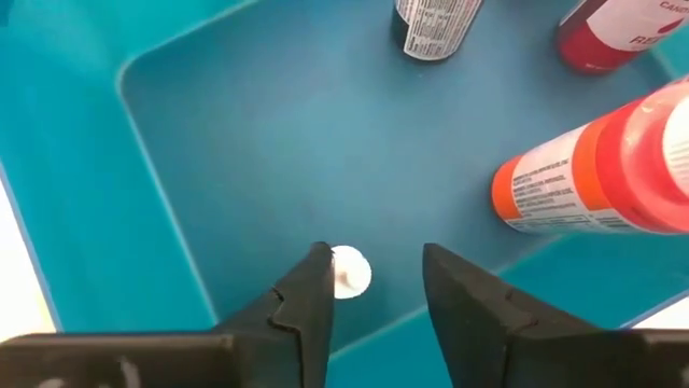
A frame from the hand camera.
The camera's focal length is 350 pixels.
**Does the extended centerline of the gripper come within 2 inches of the small bottle located at [610, 28]? Return JSON.**
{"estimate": false}

**From the wrist camera view, is the blue container located at [230, 130] on the gripper's left side? Return JSON.**
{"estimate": true}

**How far must the jaws travel forward to reach the level of the small bottle located at [610, 28]? [inches] A rough figure will do. Return JSON.**
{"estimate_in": 2}

**how far is the blue container located at [230, 130] in front of gripper along the direction its pointing
[inches] A rough figure will do. Return JSON.**
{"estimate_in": 3}

